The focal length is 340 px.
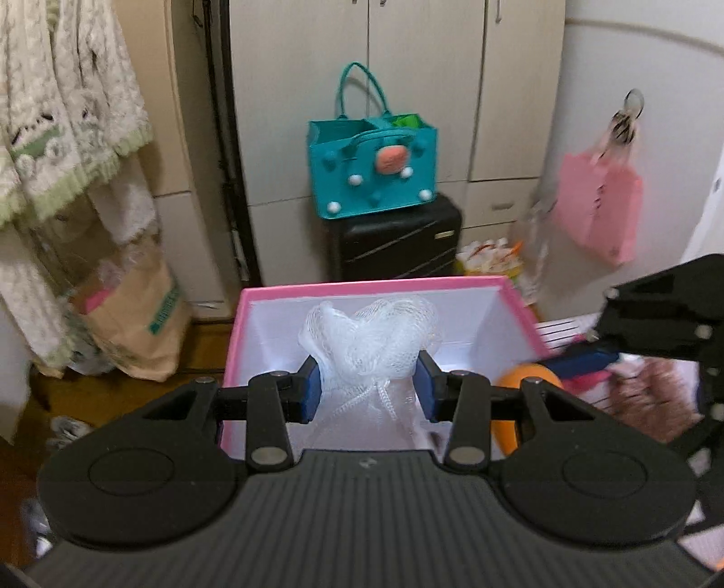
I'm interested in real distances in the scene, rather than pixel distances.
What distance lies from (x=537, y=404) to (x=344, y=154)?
67.7 cm

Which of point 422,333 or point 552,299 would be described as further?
point 552,299

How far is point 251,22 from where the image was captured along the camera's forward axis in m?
0.582

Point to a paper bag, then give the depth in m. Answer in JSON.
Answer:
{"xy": [136, 325], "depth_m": 0.730}

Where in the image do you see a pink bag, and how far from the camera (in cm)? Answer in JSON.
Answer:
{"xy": [602, 208], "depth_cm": 79.4}

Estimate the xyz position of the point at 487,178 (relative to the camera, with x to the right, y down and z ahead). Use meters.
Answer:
(0.414, -0.345, 1.063)

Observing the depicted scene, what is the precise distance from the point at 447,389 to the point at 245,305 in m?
0.163

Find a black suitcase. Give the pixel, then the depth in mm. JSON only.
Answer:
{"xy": [393, 244], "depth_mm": 821}

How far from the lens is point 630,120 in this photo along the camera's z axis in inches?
25.14

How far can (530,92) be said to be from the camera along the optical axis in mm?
890

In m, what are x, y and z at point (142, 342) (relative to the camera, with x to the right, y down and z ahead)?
(-0.595, 0.168, 0.750)

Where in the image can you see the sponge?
(504, 433)

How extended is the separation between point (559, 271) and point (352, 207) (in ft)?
2.776

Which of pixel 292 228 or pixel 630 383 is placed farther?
pixel 292 228

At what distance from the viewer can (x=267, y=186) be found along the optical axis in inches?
33.91

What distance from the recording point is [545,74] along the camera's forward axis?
85.5 centimetres

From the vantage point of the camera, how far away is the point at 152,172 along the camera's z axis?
0.827 meters

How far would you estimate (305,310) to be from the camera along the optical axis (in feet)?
0.820

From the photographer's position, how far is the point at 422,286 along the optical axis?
9.80 inches

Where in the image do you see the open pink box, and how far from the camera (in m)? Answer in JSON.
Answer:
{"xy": [517, 304], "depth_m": 0.236}

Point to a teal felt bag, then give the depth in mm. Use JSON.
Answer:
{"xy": [370, 171], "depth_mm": 725}

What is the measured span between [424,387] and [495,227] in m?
1.218

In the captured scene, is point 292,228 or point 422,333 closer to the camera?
point 422,333
